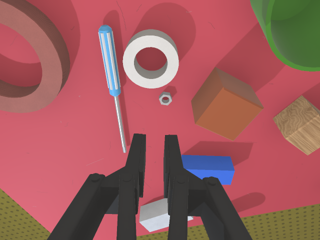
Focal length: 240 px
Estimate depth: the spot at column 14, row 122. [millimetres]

Roughly 299 millimetres.

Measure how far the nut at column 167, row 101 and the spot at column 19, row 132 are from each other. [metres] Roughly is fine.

I get 0.19 metres.

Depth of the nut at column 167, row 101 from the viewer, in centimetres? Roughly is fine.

It's about 27 centimetres away.

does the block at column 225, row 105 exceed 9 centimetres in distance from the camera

yes

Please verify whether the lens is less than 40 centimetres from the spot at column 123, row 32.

yes

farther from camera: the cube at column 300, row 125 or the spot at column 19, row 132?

The spot at column 19, row 132 is further away.

